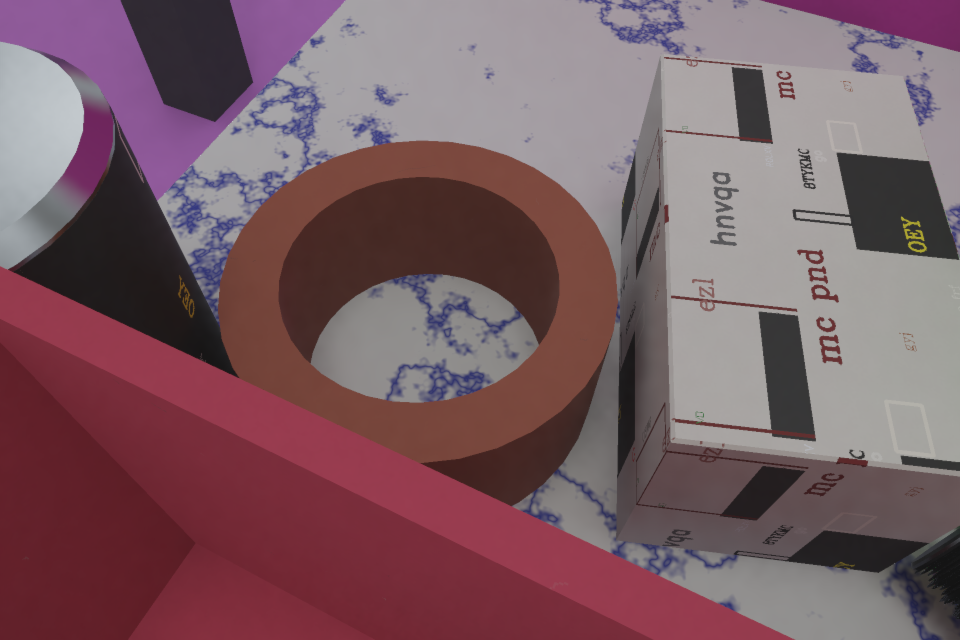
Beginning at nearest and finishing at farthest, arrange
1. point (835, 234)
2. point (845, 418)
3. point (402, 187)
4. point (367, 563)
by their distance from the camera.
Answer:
point (367, 563) → point (845, 418) → point (835, 234) → point (402, 187)

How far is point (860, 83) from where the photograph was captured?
22.0 cm

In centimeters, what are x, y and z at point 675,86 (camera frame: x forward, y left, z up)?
(21.8, -5.7, 6.9)

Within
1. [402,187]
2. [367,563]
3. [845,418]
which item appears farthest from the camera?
[402,187]

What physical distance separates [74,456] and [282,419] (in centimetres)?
7.2

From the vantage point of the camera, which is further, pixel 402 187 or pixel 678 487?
pixel 402 187

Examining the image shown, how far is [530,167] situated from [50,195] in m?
0.13

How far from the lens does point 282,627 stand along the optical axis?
0.19m

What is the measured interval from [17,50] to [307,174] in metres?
0.08

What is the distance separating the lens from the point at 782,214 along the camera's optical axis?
0.625ft

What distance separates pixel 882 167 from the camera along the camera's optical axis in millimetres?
201

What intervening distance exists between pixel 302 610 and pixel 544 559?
0.13 meters

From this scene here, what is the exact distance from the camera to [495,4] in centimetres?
35.3

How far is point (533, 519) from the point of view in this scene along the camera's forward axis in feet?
0.30

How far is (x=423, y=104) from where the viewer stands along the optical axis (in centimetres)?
31.2

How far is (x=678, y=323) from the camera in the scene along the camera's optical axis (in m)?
0.17

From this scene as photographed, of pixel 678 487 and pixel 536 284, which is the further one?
pixel 536 284

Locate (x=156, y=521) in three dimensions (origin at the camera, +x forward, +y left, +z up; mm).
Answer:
(182, 79, -49)

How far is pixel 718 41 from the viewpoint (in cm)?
34.0

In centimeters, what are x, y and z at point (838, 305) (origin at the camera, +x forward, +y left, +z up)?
(17.5, -8.5, 0.3)

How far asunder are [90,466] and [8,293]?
5.5 centimetres

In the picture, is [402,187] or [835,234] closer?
[835,234]

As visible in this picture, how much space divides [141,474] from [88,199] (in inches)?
2.28
